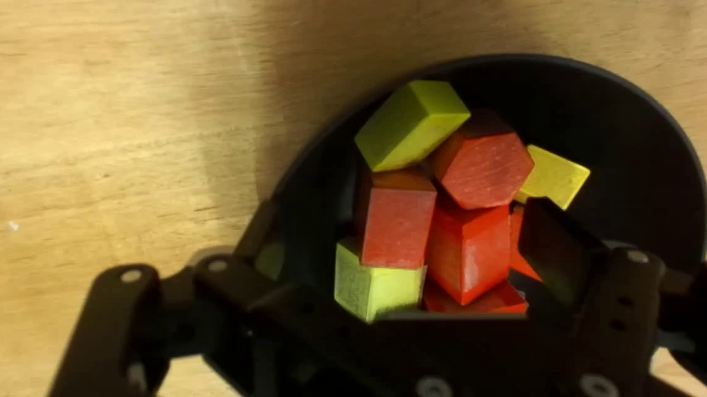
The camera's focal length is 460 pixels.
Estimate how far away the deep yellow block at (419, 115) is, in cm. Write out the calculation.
Physical span ≈ 4.4 cm
Edge pixels: (367, 162), (451, 87)
Span in pixels = √((451 − 367)² + (162 − 87)²) = 113 px
Depth = focal length × physical span / span in pixels = 460 × 4.4 / 113 = 17.9 cm
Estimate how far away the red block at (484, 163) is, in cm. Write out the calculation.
Physical span ≈ 3.4 cm
Edge pixels: (452, 196), (515, 133)
Span in pixels = √((515 − 452)² + (196 − 133)²) = 89 px
Depth = focal length × physical span / span in pixels = 460 × 3.4 / 89 = 17.6 cm
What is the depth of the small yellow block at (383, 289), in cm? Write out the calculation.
Physical span ≈ 4.1 cm
Edge pixels: (335, 270), (418, 303)
Span in pixels = √((418 − 335)² + (303 − 270)²) = 89 px
Depth = focal length × physical span / span in pixels = 460 × 4.1 / 89 = 21.2 cm
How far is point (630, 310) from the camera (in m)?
0.089
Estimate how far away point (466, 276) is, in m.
0.195
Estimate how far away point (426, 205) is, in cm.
18.3
